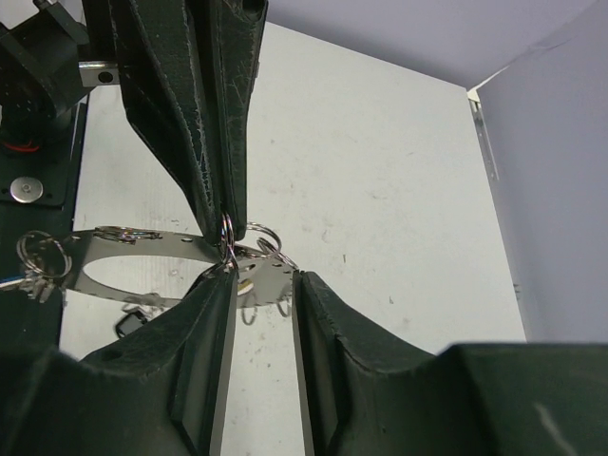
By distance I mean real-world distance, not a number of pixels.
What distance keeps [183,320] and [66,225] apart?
393mm

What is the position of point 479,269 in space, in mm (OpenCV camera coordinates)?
(293, 69, 716)

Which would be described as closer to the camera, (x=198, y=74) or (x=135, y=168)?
(x=198, y=74)

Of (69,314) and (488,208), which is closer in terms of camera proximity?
(69,314)

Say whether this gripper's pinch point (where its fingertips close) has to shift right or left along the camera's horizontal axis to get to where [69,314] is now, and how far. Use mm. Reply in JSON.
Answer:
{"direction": "left", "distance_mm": 217}

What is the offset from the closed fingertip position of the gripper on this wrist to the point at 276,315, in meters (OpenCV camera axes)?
(-0.019, 0.089, 0.353)

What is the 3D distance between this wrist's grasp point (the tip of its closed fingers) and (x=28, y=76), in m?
0.300

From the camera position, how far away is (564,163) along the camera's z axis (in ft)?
2.408

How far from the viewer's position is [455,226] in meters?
0.721

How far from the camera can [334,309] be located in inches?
4.05

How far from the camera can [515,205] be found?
0.807 m

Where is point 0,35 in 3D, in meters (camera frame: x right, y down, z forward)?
(-0.236, -0.150, 0.300)

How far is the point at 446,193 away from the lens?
73.9cm

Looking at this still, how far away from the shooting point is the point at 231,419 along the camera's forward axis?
43.5 cm

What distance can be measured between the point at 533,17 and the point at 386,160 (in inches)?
14.25

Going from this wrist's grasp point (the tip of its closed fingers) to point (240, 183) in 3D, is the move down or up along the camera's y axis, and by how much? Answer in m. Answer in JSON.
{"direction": "up", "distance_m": 0.034}

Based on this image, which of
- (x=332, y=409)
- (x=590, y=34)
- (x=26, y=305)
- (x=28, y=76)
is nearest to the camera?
(x=332, y=409)

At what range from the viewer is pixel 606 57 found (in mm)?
691

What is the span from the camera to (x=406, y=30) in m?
0.736

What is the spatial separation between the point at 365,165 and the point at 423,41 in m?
0.288

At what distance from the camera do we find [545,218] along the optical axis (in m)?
0.757

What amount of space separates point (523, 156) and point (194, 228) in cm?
64.3

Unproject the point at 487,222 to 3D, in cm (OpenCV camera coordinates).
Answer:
(33.0, -1.0, 77.1)

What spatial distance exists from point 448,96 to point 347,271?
1.558ft

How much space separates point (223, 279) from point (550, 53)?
86.2 cm

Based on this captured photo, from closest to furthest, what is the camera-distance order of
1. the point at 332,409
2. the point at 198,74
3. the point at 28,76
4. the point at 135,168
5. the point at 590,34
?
the point at 332,409 < the point at 198,74 < the point at 28,76 < the point at 135,168 < the point at 590,34

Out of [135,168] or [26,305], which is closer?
[26,305]
